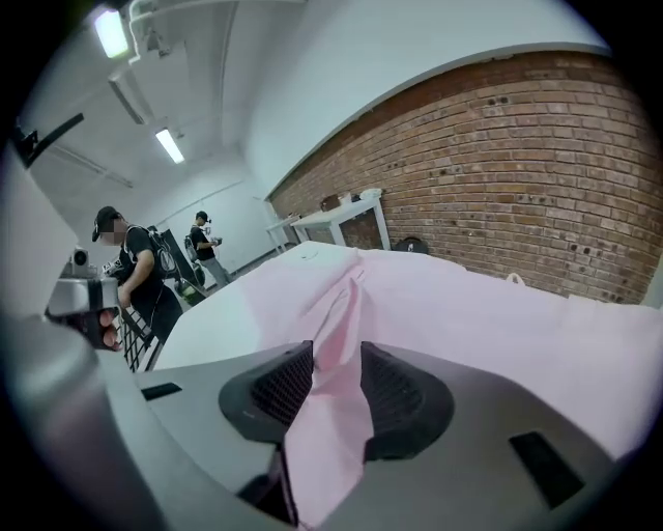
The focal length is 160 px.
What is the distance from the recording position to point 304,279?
34.6 cm

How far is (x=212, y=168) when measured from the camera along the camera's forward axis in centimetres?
287.1

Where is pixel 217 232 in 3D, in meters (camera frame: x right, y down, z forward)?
(-2.942, -0.884, 3.306)

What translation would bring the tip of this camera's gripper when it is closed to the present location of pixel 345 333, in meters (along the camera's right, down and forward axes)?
(0.018, 0.018, 0.058)

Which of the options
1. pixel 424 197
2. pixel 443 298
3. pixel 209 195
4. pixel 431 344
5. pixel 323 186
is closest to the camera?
pixel 431 344

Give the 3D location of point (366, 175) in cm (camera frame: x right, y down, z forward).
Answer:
(27.7, -83.4, 127.8)

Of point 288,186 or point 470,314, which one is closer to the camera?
point 470,314

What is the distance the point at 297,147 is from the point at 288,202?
4.776ft

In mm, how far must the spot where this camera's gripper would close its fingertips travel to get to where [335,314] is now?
94

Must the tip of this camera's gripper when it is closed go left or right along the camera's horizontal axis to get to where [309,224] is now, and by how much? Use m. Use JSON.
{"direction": "left", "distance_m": 0.222}

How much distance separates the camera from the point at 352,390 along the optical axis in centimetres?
10.7

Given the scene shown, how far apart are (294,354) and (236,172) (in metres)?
4.675

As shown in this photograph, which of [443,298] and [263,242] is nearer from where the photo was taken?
[443,298]

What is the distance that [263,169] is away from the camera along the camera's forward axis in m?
2.651

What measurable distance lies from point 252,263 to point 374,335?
447.0 cm

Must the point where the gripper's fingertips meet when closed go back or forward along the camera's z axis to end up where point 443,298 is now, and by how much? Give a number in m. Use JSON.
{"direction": "forward", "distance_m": 0.043}

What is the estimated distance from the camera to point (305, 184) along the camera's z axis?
6.924 feet

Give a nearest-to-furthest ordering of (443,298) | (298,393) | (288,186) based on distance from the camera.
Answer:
(298,393) < (443,298) < (288,186)

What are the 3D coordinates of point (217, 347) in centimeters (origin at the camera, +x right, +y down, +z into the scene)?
(-21.7, 14.6, 22.9)

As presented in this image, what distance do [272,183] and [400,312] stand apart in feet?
10.693

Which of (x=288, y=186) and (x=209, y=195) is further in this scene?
(x=209, y=195)

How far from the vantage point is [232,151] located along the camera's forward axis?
2.997m

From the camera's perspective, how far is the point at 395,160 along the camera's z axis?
0.994m

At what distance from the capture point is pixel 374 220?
1.479 m

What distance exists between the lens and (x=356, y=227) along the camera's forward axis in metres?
1.763

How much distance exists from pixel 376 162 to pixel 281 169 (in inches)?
66.00

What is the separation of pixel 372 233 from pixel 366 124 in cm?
101.4
